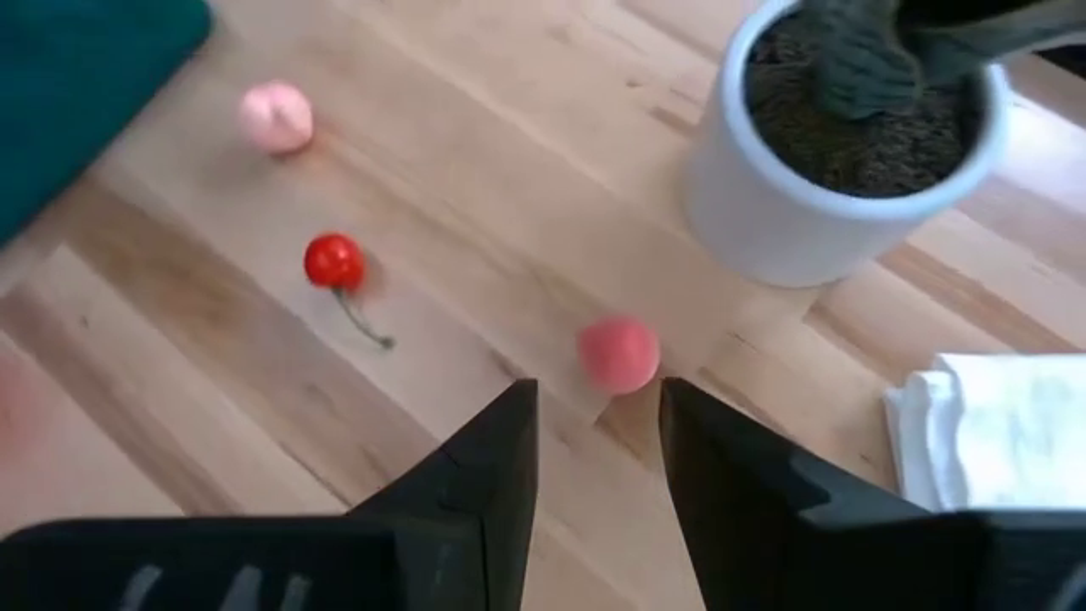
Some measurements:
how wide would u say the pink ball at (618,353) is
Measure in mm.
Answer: 31 mm
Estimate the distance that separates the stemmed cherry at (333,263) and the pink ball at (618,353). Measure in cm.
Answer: 12.5 cm
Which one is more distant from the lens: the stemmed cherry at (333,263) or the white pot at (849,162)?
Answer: the stemmed cherry
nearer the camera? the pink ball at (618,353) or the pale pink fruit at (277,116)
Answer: the pink ball
